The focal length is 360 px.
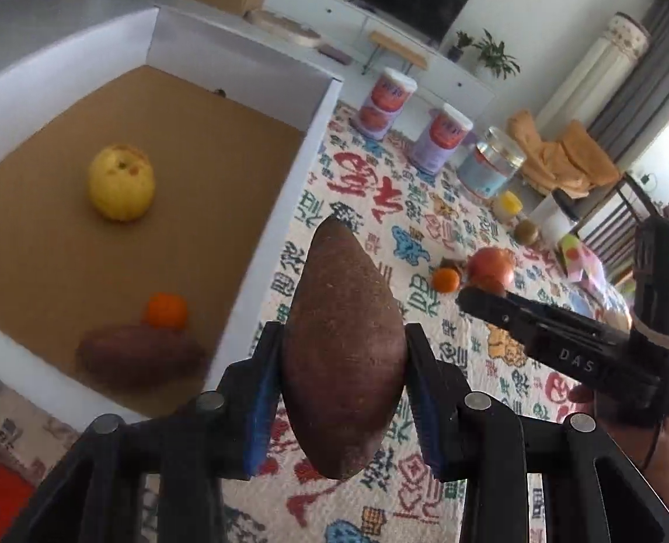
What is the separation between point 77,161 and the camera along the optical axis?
0.29 m

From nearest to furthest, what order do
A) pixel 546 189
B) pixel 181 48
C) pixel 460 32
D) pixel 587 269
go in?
pixel 181 48 < pixel 587 269 < pixel 546 189 < pixel 460 32

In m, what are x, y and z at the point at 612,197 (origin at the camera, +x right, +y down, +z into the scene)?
(2.006, -0.485, 1.990)

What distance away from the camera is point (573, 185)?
5.536ft

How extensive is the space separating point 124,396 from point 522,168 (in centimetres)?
220.7

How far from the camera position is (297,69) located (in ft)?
1.42

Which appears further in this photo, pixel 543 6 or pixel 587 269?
pixel 543 6

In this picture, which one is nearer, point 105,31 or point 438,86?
point 105,31

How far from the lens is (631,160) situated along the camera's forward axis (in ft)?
6.08

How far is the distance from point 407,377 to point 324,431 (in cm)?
3.0

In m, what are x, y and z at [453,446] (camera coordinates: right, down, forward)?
(0.025, 0.038, 0.068)

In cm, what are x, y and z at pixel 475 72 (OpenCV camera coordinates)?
(115.1, -159.7, 244.4)

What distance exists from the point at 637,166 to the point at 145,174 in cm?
288.2

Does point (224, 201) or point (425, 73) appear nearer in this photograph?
point (224, 201)

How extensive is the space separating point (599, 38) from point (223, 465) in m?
3.34

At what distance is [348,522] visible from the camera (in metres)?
0.23

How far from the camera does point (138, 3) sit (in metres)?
1.72

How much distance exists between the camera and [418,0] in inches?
85.20

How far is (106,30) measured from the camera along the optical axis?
0.29m

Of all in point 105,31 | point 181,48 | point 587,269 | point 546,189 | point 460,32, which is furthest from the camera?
point 460,32

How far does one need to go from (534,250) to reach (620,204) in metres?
2.06

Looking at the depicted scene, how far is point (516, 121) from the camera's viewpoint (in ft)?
6.25

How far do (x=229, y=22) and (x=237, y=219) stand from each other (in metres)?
2.47
